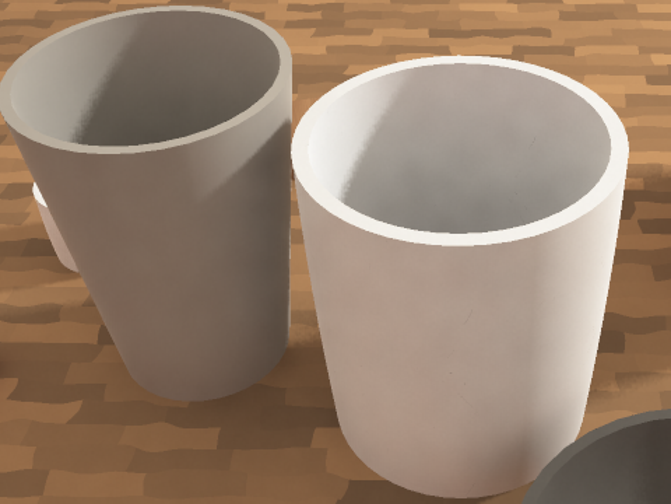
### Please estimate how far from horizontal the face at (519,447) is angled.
87 deg

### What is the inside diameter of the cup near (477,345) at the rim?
2.8 in

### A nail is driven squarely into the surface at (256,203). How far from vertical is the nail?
83 deg

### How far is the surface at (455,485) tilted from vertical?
4 deg

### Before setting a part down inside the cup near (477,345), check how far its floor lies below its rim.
3.4 in

